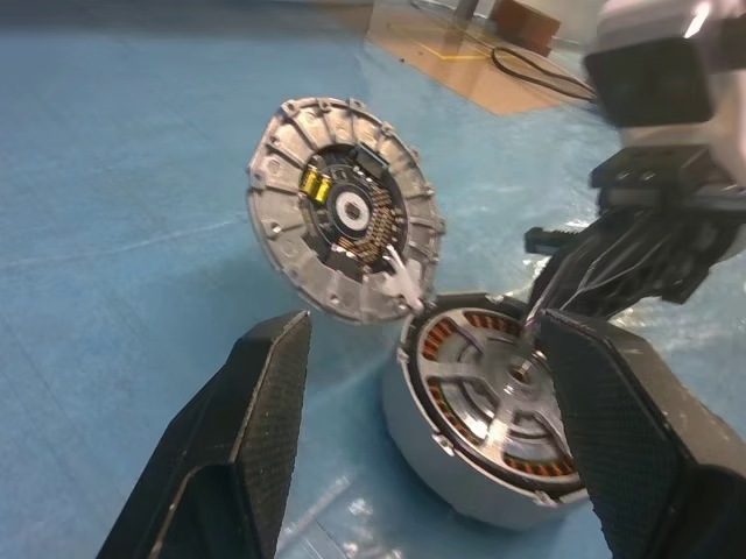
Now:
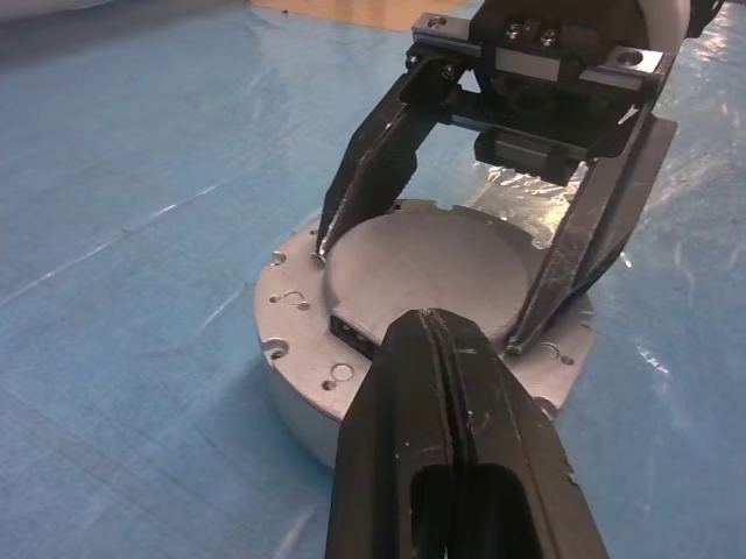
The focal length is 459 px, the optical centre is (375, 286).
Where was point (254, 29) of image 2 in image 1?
[365, 64]
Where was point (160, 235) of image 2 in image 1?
hidden
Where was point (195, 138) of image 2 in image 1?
hidden
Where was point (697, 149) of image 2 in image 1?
[710, 313]
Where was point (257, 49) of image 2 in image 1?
[363, 85]
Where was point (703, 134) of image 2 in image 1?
[719, 301]
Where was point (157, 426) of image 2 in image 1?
hidden
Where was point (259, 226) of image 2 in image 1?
hidden
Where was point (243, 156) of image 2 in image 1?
hidden
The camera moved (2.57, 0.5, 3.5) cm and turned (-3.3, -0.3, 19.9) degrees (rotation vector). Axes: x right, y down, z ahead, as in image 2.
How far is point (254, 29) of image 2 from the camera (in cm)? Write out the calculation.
Same point in image 1: (365, 64)
Lens distortion: small
With the camera's turn undone = (365, 64) rotated by (3.3, 0.3, -19.9) degrees = (285, 48)
Shift in x = 285 - 254 = 31 px
Pixels from centre = 285 - 375 = -90 px
Depth = (focal length * move right - pixels from centre * move ahead) / shift = (459 * 2.57 - (-90) * 3.5) / 31 = (1179.63 - (-315)) / 31 = 1494.63 / 31 = 48.2 cm
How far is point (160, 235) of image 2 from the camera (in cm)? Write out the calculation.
Same point in image 1: hidden, so can't triangulate
Depth ≈ 20.9 cm
